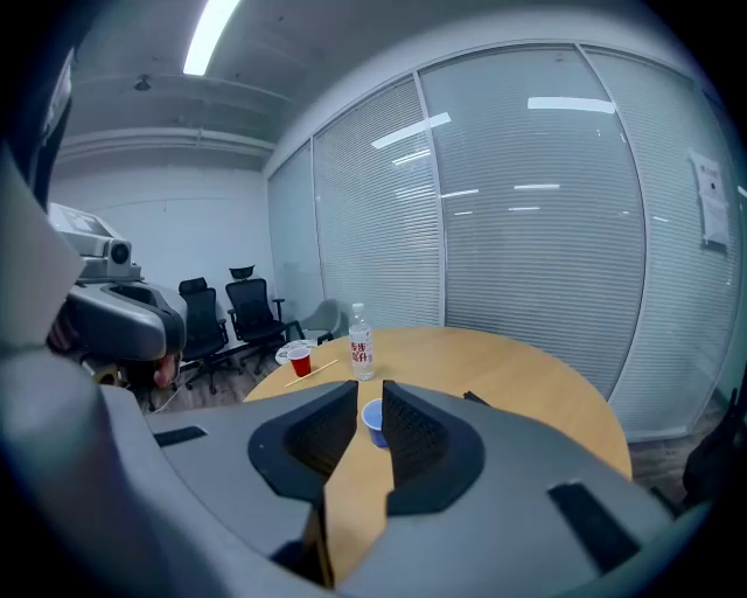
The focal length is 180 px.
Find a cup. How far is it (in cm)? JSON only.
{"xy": [299, 355], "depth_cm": 52.4}
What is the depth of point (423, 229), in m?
0.961
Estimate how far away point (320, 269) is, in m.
1.629
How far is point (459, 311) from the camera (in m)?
0.937
